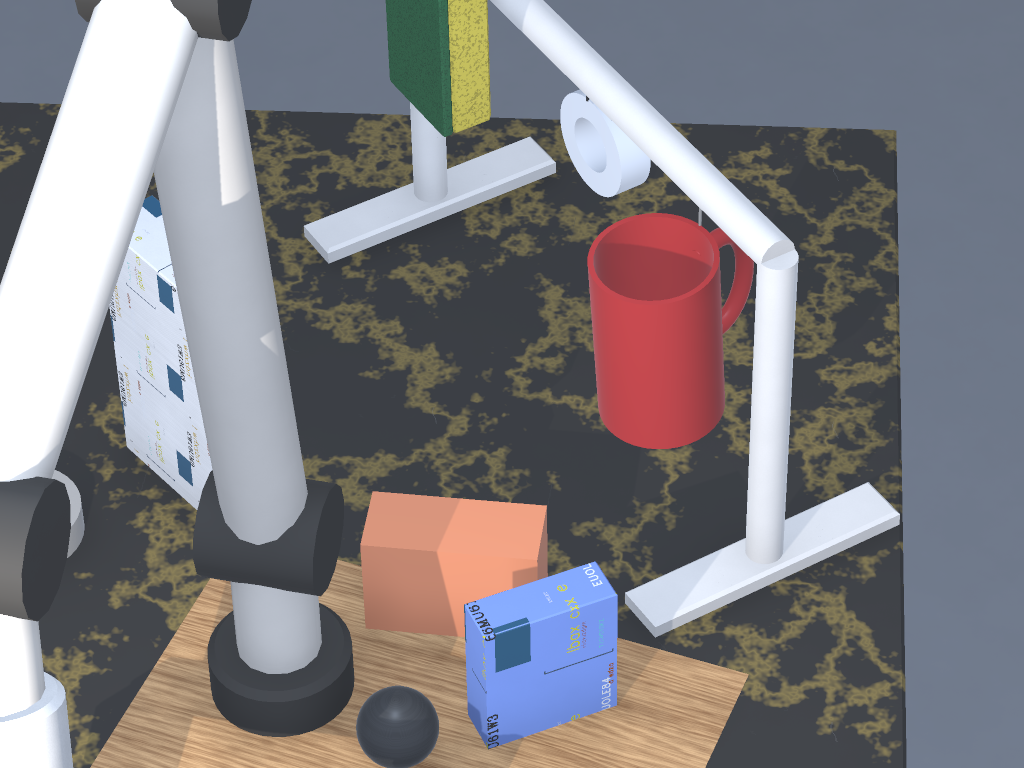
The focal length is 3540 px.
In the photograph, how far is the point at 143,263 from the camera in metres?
1.872

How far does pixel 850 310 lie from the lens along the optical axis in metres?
2.083

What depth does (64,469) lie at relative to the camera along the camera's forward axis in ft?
6.545

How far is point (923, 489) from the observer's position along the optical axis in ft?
10.515

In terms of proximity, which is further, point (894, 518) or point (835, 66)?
point (835, 66)

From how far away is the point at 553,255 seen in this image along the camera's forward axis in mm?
2123

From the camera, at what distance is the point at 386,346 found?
6.779 ft

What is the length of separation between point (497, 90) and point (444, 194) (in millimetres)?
1509

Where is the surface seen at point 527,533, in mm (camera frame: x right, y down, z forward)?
(8, 79, 1862)

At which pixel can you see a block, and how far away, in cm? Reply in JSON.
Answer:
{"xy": [445, 558], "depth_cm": 185.6}

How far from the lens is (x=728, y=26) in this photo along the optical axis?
3.714 meters

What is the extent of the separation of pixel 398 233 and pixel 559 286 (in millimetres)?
107

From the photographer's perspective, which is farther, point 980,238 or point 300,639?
point 980,238

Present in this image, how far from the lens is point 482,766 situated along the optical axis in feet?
5.998

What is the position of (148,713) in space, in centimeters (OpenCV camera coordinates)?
(-19.1, 17.3, 185.9)

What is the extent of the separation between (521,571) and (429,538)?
0.052 meters

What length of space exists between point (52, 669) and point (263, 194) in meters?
0.403

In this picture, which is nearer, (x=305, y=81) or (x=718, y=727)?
(x=718, y=727)

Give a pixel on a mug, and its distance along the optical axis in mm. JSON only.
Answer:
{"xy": [662, 327], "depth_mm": 1816}
